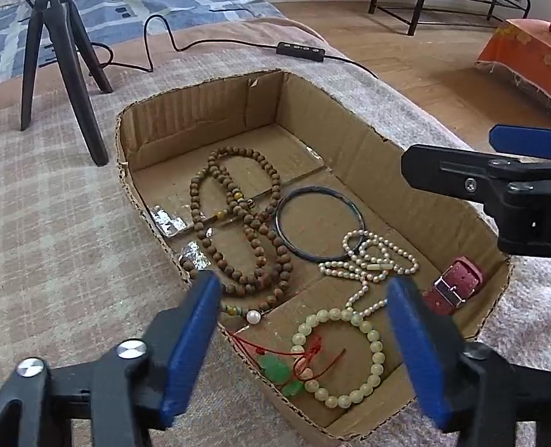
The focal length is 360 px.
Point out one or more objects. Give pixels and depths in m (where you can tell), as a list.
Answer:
- brown wooden bead necklace [236,223]
- pearl necklace [371,258]
- red watch strap [456,281]: 0.179 m
- black tripod [60,47]: 0.247 m
- dark bangle [321,223]
- pale jade bead bracelet [347,360]

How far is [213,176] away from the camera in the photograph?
28.1cm

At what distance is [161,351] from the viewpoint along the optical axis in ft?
0.259

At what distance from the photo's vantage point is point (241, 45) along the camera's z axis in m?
0.476

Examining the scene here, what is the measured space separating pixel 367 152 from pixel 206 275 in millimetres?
199

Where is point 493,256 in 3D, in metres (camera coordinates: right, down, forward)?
(0.141, 0.025, 0.205)

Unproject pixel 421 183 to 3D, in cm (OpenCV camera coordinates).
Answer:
(6.0, -1.6, 13.9)

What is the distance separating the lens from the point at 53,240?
0.241 meters

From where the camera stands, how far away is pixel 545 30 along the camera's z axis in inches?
46.40

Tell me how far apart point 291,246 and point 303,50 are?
0.332 metres

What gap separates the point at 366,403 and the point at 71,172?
29.7 cm

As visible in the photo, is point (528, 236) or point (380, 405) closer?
point (528, 236)

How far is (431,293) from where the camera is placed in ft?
0.595

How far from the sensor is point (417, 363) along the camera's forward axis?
0.081m

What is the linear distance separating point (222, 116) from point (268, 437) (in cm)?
25.3

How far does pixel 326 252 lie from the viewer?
25.7cm

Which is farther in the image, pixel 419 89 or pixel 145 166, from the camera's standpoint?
pixel 419 89

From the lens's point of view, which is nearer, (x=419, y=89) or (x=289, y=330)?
(x=289, y=330)
